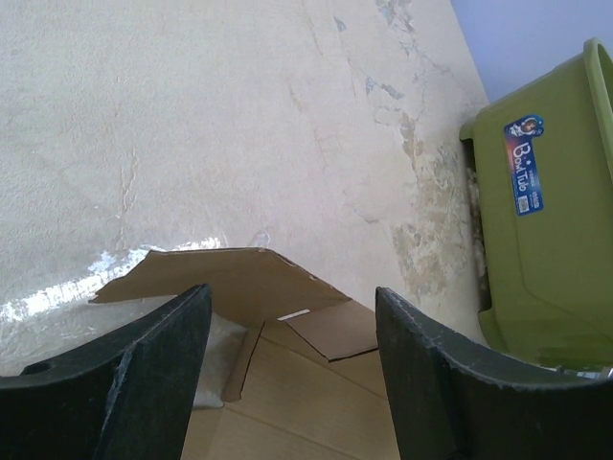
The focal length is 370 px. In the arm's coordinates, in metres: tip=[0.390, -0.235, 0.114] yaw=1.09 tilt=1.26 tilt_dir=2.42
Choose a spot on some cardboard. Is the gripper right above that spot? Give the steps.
Cardboard: pixel (305, 397)
Where the gripper would land: (193, 319)
Error right in the picture: about 0.087 m
Error up in the picture: about -0.048 m
Picture right, in the arm's axes = (cos(yaw), sin(yaw)) = (cos(1.09), sin(1.09)) = (0.462, 0.887)
Picture up, in the arm's axes = (-sin(yaw), cos(yaw)) = (-0.887, 0.462)
Move = error right * picture right + error up * picture up = 0.087 * (0.462, 0.887) + (-0.048) * (-0.887, 0.462) = (0.083, 0.055) m
Goal = tip + move = (0.390, -0.235) + (0.083, 0.055) = (0.473, -0.180) m
Length of the move = sqrt(0.083^2 + 0.055^2) = 0.100 m
Lined up (within 0.02 m)? 0.100 >= 0.02, so no
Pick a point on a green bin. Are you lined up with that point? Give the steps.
Green bin: pixel (543, 139)
Where the gripper would land: (193, 319)
Error right in the picture: about 0.335 m
Error up in the picture: about 0.209 m
Picture right, in the arm's axes = (cos(yaw), sin(yaw)) = (cos(1.09), sin(1.09)) = (0.462, 0.887)
Picture up, in the arm's axes = (-sin(yaw), cos(yaw)) = (-0.887, 0.462)
Move = error right * picture right + error up * picture up = 0.335 * (0.462, 0.887) + 0.209 * (-0.887, 0.462) = (-0.031, 0.394) m
Goal = tip + move = (0.390, -0.235) + (-0.031, 0.394) = (0.359, 0.159) m
Length of the move = sqrt((-0.031)^2 + 0.394^2) = 0.395 m
Lined up (within 0.02 m)? 0.395 >= 0.02, so no
